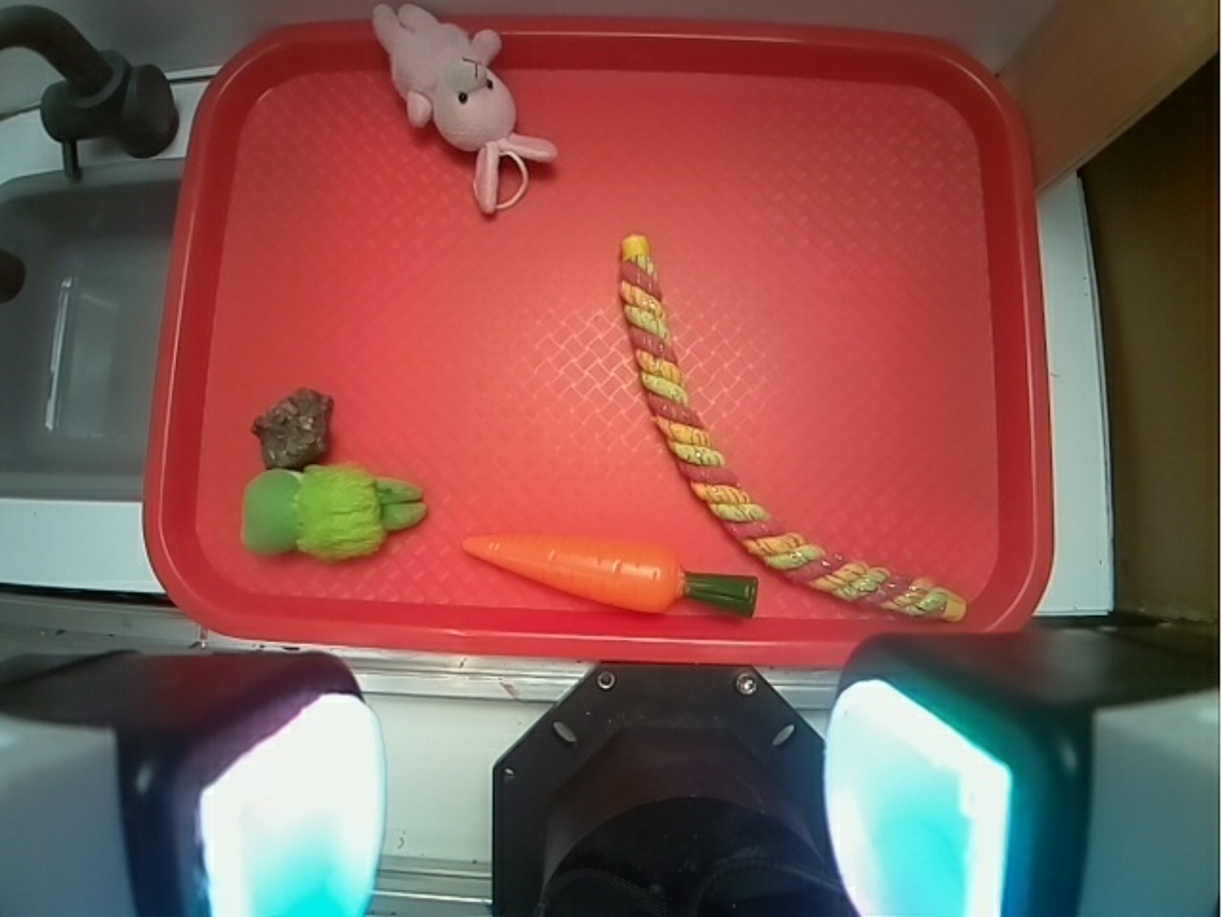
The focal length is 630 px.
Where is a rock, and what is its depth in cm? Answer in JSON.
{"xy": [291, 426], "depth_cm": 27.5}
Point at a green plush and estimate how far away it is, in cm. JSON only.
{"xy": [325, 512], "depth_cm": 26.3}
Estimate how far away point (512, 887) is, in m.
0.261
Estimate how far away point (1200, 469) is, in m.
0.254
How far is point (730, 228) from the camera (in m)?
0.300
